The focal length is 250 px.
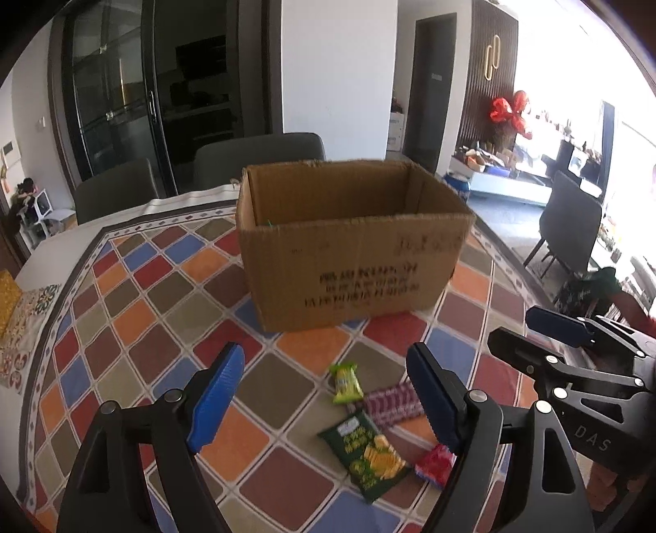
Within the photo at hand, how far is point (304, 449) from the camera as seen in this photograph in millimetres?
202

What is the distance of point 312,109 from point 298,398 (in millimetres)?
1328

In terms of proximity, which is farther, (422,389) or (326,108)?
(326,108)

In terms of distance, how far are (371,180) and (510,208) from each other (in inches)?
114.41

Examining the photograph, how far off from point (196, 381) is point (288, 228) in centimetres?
13.6

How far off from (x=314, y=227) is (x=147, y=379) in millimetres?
268

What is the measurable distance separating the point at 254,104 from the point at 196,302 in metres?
1.361

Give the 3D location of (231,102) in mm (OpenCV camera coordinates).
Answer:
(-568, -1076, 1186)

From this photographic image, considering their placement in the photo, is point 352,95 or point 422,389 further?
point 352,95

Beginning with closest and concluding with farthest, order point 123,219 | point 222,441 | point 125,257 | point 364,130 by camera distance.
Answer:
point 222,441 → point 125,257 → point 123,219 → point 364,130

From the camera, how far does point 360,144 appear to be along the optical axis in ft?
4.258

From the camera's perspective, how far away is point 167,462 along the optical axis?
4.3cm

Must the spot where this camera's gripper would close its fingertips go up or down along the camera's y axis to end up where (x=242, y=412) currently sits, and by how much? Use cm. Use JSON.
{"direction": "down", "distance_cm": 10.3}

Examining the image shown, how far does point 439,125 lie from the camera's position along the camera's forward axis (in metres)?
2.387

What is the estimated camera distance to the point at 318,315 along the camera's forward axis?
280mm

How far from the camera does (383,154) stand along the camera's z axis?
4.461 feet

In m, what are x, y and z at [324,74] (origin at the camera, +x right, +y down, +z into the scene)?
(-0.005, -1.039, 0.970)

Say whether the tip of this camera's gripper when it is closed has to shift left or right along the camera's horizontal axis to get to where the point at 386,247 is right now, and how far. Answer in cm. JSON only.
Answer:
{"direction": "right", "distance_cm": 5.7}

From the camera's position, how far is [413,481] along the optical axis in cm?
17.2

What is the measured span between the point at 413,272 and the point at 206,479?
0.305 m

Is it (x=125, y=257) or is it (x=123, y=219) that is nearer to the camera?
(x=125, y=257)

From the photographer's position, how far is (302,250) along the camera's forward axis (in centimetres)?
20.8

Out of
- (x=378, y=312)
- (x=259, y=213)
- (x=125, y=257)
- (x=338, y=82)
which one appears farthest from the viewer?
(x=338, y=82)

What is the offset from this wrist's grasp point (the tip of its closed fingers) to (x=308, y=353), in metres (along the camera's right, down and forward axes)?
(-0.019, 0.050, 0.148)

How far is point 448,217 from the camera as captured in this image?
211mm

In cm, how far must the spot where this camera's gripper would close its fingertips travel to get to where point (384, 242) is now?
12.3

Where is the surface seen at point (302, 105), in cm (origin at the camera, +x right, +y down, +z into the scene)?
(-11.7, -89.8, 107.6)
